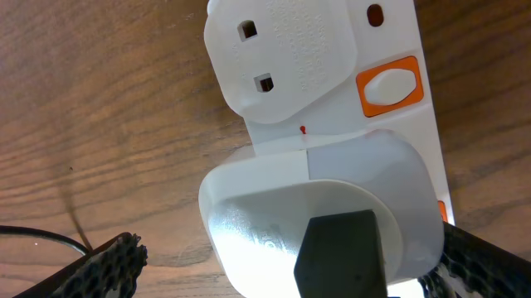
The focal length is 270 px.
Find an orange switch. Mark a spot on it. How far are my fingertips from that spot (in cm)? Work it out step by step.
Where the fingertips would meet: pixel (262, 246), depth ~ 9.5 cm
Orange switch: pixel (408, 64), depth ~ 8.9 cm
Forward = object depth - fingertip depth = 8.9 - 9.5 = -0.6 cm
Right of the fingertips ~ 4.8 cm
Down from the fingertips ~ -6.2 cm
Distance = sqrt(forward**2 + right**2 + down**2) = sqrt((-0.6)**2 + 4.8**2 + (-6.2)**2) = 7.9 cm
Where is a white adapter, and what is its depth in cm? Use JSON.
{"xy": [318, 59], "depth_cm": 8.8}
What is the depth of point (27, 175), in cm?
18.1
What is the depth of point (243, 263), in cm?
8.4
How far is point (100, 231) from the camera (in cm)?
18.0
